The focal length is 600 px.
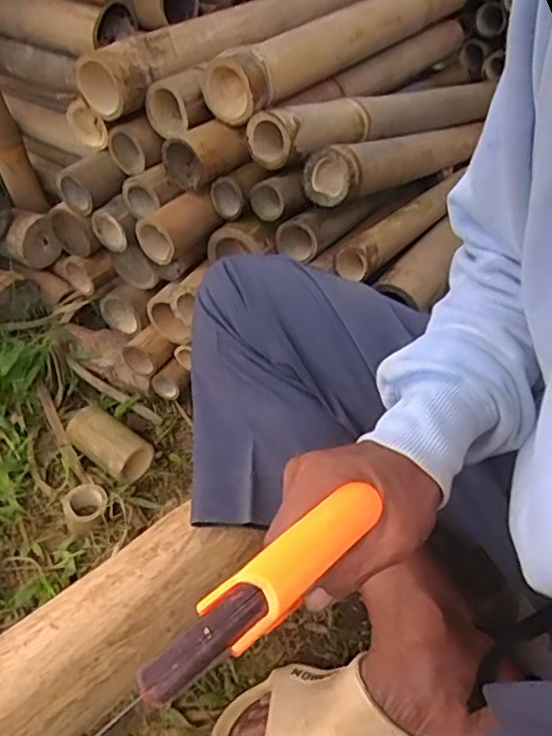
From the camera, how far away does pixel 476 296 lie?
0.403 metres

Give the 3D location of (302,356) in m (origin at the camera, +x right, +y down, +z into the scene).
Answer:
(0.022, -0.010, 0.504)

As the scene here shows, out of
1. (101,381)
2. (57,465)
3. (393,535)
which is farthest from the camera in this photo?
(101,381)

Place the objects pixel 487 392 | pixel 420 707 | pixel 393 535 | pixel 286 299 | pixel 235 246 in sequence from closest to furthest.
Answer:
pixel 393 535 < pixel 487 392 < pixel 420 707 < pixel 286 299 < pixel 235 246

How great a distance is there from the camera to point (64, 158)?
38.58 inches

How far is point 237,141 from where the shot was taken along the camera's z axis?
0.629 meters

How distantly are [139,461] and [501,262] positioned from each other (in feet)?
1.580

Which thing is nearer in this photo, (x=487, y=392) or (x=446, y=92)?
(x=487, y=392)

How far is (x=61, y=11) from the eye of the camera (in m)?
0.697

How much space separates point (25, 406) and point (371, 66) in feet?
2.116

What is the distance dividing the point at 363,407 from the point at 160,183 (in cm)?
34.0

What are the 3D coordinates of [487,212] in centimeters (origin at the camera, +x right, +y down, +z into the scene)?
(13.5, -10.0, 37.9)

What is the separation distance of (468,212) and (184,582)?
34.9cm

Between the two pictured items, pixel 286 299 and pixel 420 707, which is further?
pixel 286 299

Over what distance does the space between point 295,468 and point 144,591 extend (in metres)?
0.198

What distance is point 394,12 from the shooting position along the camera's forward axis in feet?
2.611

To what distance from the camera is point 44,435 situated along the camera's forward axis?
75.7 centimetres

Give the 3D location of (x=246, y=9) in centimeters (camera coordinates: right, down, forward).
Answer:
(-3.8, -45.8, 74.7)

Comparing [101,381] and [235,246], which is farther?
[101,381]

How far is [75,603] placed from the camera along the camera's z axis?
0.447 m

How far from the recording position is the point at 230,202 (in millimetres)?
642

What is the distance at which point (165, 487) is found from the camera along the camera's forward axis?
719 mm

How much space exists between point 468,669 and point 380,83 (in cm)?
72.7
